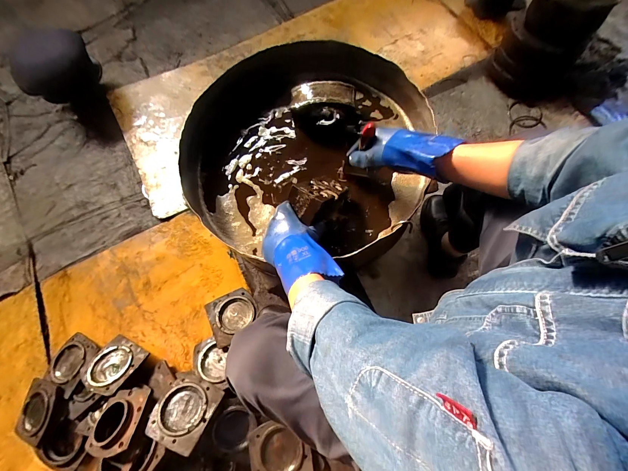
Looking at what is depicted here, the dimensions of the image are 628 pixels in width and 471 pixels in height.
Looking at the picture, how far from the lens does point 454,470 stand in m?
0.13

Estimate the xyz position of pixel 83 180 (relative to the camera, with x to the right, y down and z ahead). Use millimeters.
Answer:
(-919, -219, 1101)

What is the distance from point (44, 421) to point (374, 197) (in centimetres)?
111.1

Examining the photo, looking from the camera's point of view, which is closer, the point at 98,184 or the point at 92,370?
the point at 92,370

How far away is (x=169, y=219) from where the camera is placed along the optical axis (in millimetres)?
1007

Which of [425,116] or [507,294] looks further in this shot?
[425,116]

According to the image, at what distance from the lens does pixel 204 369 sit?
785 mm

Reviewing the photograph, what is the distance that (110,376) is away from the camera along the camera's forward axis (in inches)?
31.54

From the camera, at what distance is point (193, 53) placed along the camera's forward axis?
1249mm

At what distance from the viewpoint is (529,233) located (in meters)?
0.29

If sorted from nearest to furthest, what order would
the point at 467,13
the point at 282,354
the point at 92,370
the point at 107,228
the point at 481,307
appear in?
the point at 481,307 < the point at 282,354 < the point at 92,370 < the point at 107,228 < the point at 467,13

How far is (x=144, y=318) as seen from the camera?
2.993 ft

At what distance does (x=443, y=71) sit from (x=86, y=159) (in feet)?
5.62

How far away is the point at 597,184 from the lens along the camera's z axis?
0.28m

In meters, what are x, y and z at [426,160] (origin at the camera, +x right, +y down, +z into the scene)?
(0.187, -0.125, 0.459)

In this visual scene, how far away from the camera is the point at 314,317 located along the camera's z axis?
0.30 meters

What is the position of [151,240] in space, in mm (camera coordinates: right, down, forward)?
(-584, 20, 990)

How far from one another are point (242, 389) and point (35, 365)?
988 millimetres

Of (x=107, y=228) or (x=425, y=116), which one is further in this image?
(x=107, y=228)

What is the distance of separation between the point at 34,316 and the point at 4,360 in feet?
0.50

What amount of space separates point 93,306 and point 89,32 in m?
1.43

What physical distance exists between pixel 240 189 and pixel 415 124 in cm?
50.3

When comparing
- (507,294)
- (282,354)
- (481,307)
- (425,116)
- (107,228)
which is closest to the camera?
(507,294)
